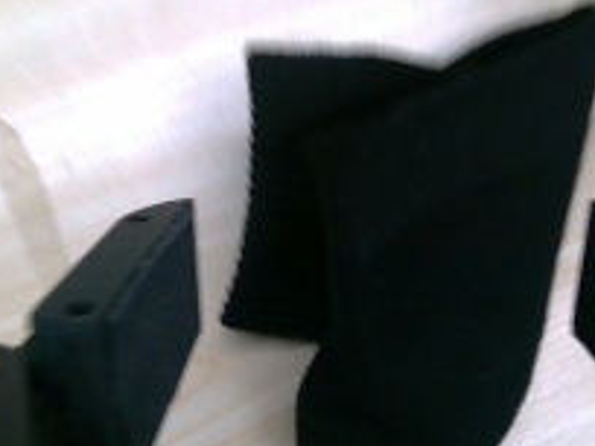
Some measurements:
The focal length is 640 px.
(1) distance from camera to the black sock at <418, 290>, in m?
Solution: Its depth is about 0.155 meters.
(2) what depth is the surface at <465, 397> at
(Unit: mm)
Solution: 154 millimeters, roughly.
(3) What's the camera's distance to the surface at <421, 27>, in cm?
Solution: The camera is 17.4 centimeters from the surface at <421, 27>.
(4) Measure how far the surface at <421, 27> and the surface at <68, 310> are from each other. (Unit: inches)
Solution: 5.2 inches or so.
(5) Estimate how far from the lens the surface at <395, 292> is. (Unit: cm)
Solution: The depth is 15.4 centimeters.
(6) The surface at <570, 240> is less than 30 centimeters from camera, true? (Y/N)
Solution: Y.
